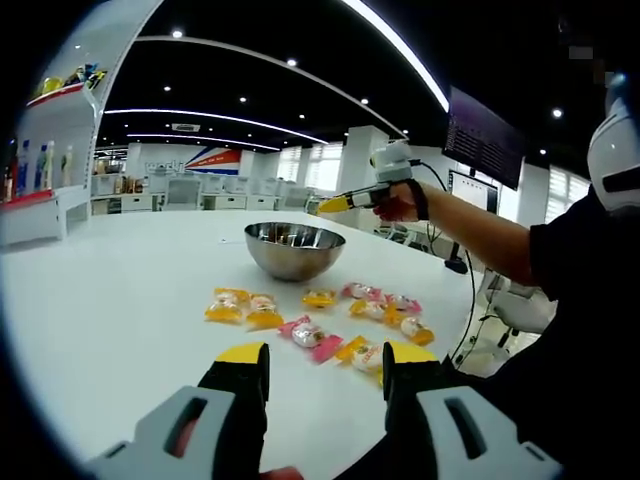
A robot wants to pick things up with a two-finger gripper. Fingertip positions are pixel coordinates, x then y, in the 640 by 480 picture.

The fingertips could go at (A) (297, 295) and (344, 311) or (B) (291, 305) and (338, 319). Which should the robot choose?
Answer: A

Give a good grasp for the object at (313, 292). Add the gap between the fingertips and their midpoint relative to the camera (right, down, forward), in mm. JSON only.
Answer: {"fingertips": [[298, 299], [338, 305]], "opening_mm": 66, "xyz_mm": [-13, 96, 333]}

